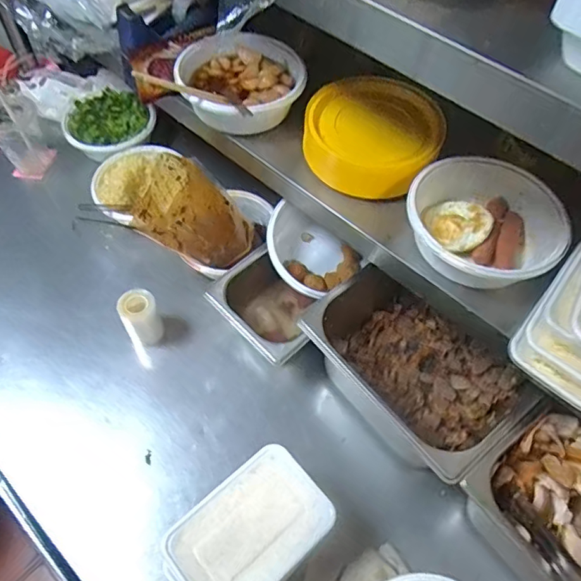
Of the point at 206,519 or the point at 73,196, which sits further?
the point at 73,196

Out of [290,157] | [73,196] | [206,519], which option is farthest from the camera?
[73,196]

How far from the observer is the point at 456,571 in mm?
631

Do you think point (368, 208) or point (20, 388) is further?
point (20, 388)

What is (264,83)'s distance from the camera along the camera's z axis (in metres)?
0.708

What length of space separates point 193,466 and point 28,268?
469 mm

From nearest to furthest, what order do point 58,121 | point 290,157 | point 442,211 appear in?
1. point 442,211
2. point 290,157
3. point 58,121

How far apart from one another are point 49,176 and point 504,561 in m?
1.000

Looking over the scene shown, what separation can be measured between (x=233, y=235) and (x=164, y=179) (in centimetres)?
13.7

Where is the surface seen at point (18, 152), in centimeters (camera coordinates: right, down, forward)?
(-51.6, -26.1, 95.7)

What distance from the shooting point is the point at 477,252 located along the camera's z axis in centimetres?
57.5

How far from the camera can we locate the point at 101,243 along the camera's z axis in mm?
879

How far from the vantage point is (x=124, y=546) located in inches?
24.83

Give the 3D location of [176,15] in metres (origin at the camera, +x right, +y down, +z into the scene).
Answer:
(-0.164, -0.394, 0.723)

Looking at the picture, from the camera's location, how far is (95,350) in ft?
2.545

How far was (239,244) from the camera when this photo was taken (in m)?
0.846

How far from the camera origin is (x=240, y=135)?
0.694 meters

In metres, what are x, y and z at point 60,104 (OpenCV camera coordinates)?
(-0.473, -0.383, 1.038)

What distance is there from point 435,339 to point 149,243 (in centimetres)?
50.5

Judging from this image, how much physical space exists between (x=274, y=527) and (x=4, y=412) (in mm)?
432

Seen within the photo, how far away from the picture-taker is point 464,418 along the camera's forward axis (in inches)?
28.04
